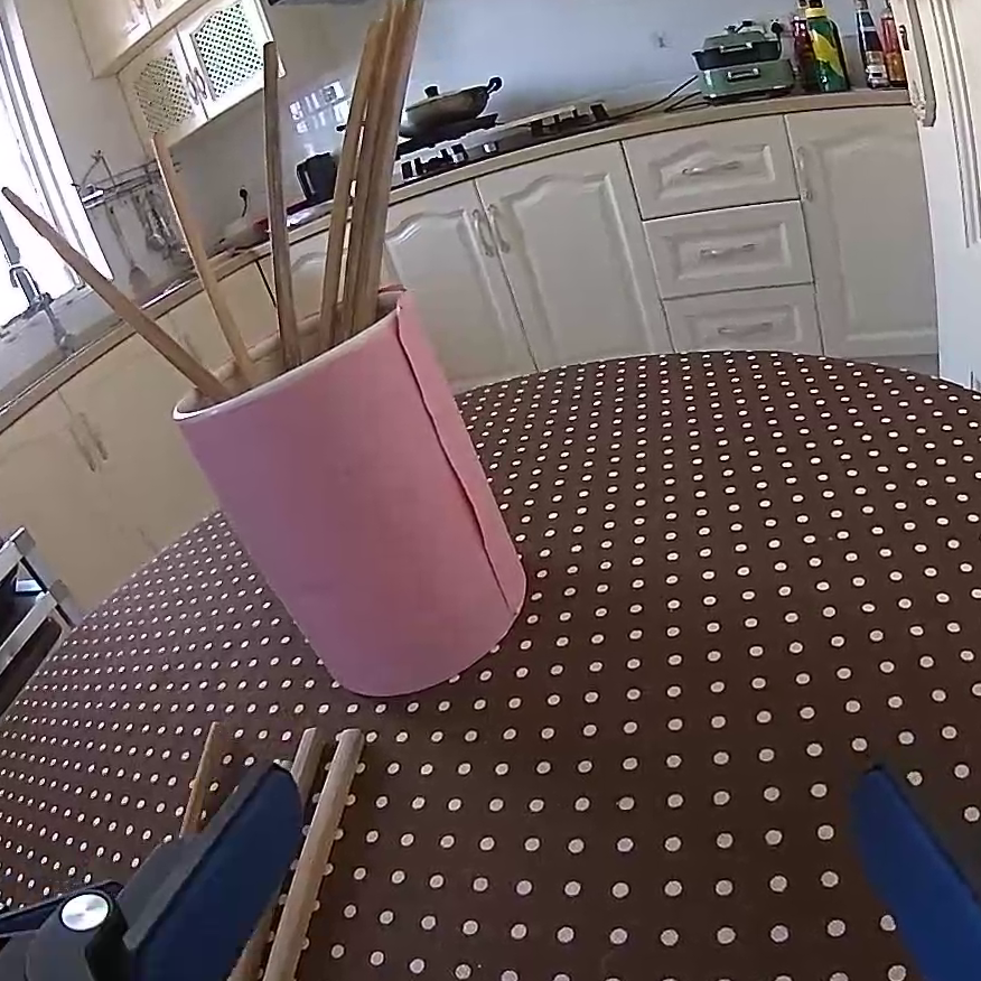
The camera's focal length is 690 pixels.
To grasp the pink cup, what opening width is needed? Give it in centimeters. -> 7.6
